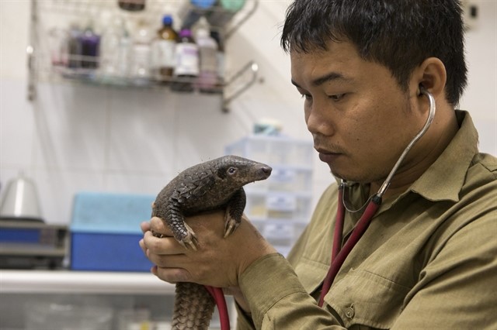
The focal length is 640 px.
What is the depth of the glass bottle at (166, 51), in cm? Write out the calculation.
Opposite edges: (169, 15), (161, 79)
True span ≈ 27.6 cm
Apparent span = √((169 - 161)² + (79 - 15)²) = 64 px
Depth = focal length × true span / apparent span = 640 × 27.6 / 64 = 276.0 cm
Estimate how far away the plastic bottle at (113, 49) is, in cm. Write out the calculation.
Opposite edges: (114, 15), (108, 75)
True span ≈ 25.3 cm
Apparent span = √((114 - 108)² + (75 - 15)²) = 60 px
Depth = focal length × true span / apparent span = 640 × 25.3 / 60 = 269.9 cm
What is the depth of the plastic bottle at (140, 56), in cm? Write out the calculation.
Opposite edges: (141, 20), (140, 84)
True span ≈ 26.9 cm
Apparent span = √((141 - 140)² + (84 - 20)²) = 64 px
Depth = focal length × true span / apparent span = 640 × 26.9 / 64 = 269.0 cm
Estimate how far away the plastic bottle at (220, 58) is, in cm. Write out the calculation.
Opposite edges: (212, 28), (222, 82)
True span ≈ 24.4 cm
Apparent span = √((222 - 212)² + (82 - 28)²) = 55 px
Depth = focal length × true span / apparent span = 640 × 24.4 / 55 = 283.9 cm
